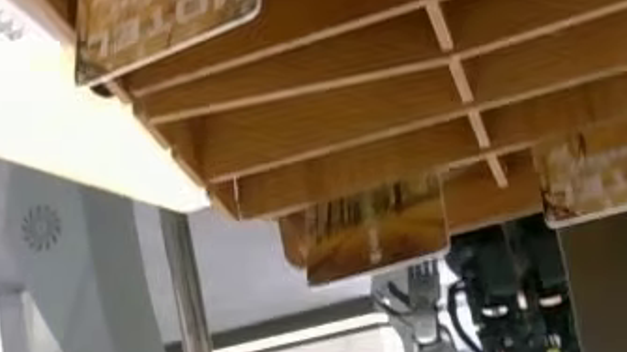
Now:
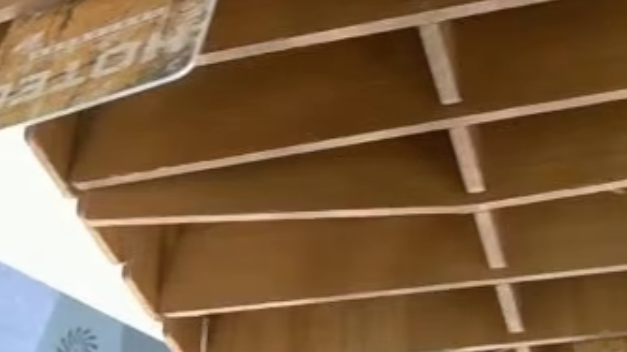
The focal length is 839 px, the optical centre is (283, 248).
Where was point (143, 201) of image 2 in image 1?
[189, 96]
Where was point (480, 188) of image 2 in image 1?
[450, 45]
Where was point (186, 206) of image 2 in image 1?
[224, 95]
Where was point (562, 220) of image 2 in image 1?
[511, 56]
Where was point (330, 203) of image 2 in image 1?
[338, 74]
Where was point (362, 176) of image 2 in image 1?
[358, 50]
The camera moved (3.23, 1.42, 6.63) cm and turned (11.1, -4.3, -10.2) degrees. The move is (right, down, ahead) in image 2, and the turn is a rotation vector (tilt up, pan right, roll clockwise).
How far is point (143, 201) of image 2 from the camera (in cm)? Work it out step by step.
Match in image 1: (189, 96)
Lens distortion: small
Without the rotation = (189, 96) rotated by (-11.1, 4.3, 10.2) degrees = (267, 251)
Parallax in x = 267 - 143 = 124 px
Pixels from centre = 267 - 283 = -16 px
Depth = (focal length * move right - pixels from centre * move ahead) / parallax = (839 * 3.23 - (-16) * 6.63) / 124 = (2709.97 - (-106.08)) / 124 = 2816.05 / 124 = 22.7 cm
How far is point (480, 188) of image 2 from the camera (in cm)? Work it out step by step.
Match in image 1: (450, 45)
Lens distortion: small
Without the rotation = (450, 45) rotated by (-11.1, 4.3, 10.2) degrees = (531, 246)
Parallax in y = 246 - 188 = 58 px
Pixels from centre = 246 - 248 = -2 px
Depth = (focal length * move down - pixels from centre * move ahead) / parallax = (839 * 1.42 - (-2) * 6.63) / 58 = (1191.38 - (-13.26)) / 58 = 1204.64 / 58 = 20.8 cm
